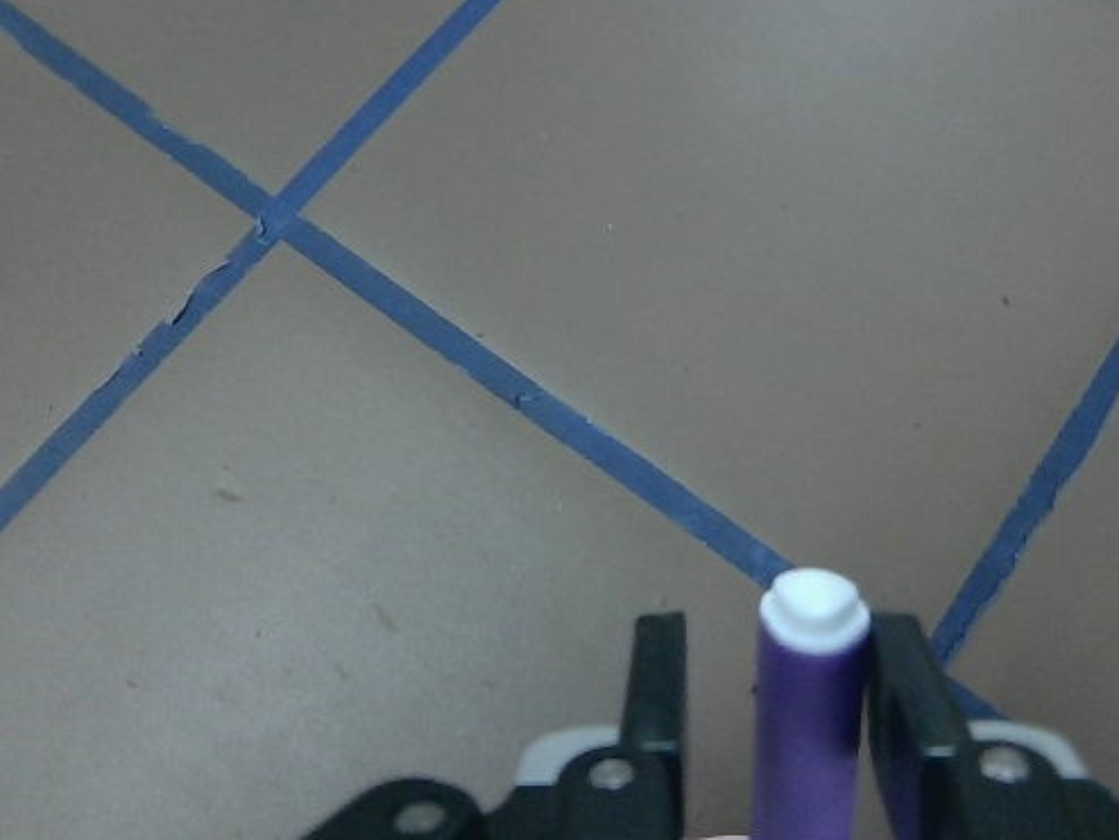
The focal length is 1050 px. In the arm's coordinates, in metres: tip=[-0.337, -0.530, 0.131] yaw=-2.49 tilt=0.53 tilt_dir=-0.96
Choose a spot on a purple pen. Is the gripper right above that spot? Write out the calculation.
Purple pen: at (812, 612)
Spot straight below the gripper: (776, 677)
Offset right in the picture ≈ 0.005 m
Offset up in the picture ≈ 0.008 m
Picture right, in the arm's axes = (cos(yaw), sin(yaw)) = (cos(-2.49), sin(-2.49)) = (-0.795, -0.606)
Picture up, in the arm's axes = (-sin(yaw), cos(yaw)) = (0.606, -0.795)
Move = offset right × picture right + offset up × picture up = 0.005 × (-0.795, -0.606) + 0.008 × (0.606, -0.795) = (0.001, -0.009) m
New position = tip + move = (-0.337, -0.530) + (0.001, -0.009) = (-0.336, -0.539) m
Distance to move = √(0.001² + (-0.009)²) = 0.009 m
Lined up (within 0.02 m)? 0.009 < 0.02, so yes
